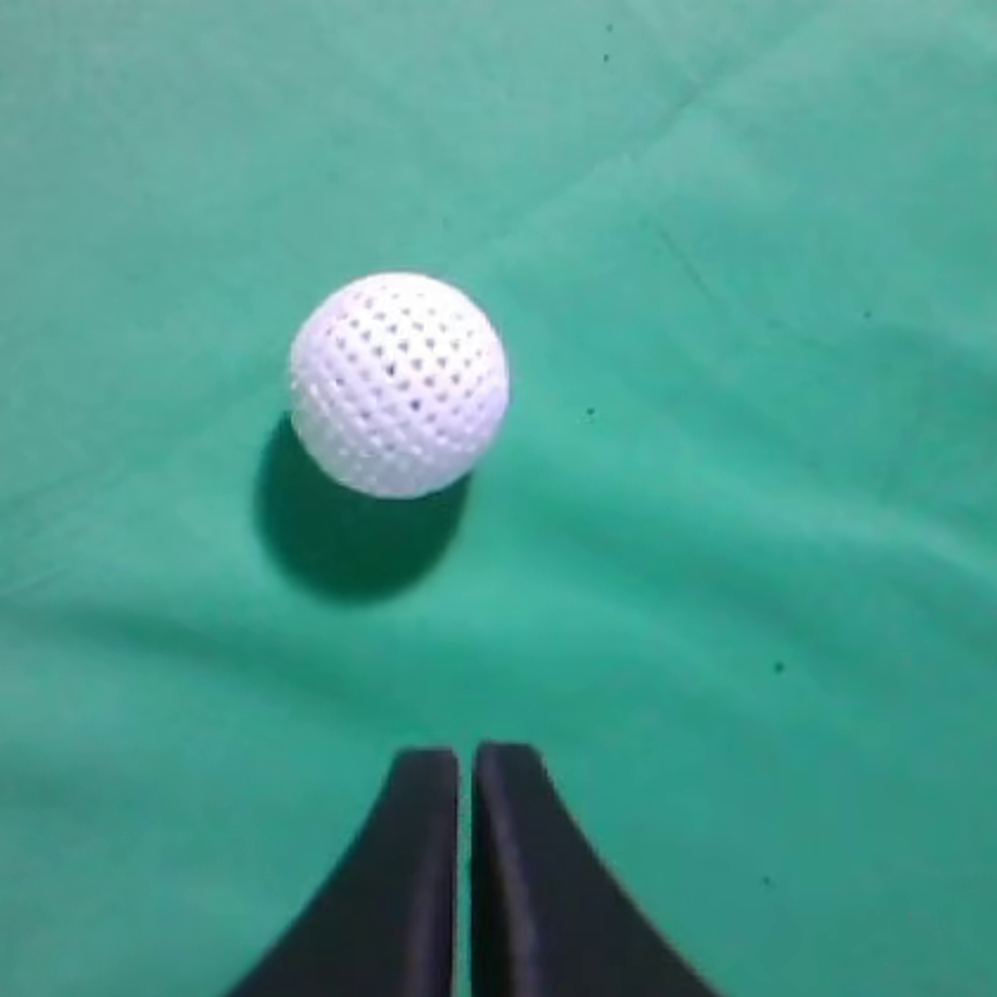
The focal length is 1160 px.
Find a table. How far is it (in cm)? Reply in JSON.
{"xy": [927, 474], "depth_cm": 24.2}
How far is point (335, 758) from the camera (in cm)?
23.2
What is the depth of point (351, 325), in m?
0.20
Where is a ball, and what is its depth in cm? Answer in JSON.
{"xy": [399, 387], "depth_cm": 19.7}
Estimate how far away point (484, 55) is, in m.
0.24
